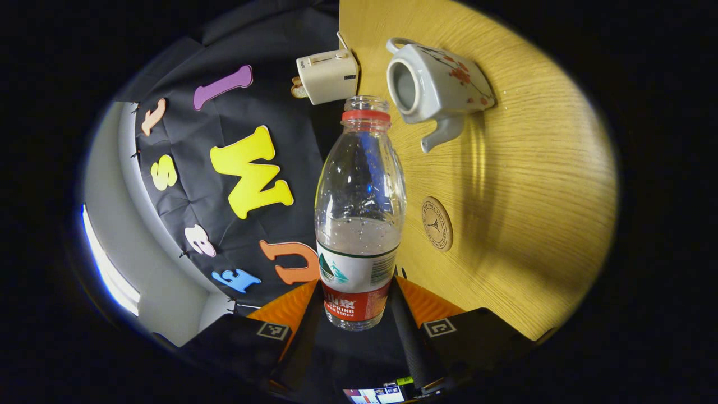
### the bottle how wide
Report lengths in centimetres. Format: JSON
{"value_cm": 5.2}

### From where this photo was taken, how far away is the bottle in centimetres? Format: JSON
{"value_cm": 9.2}

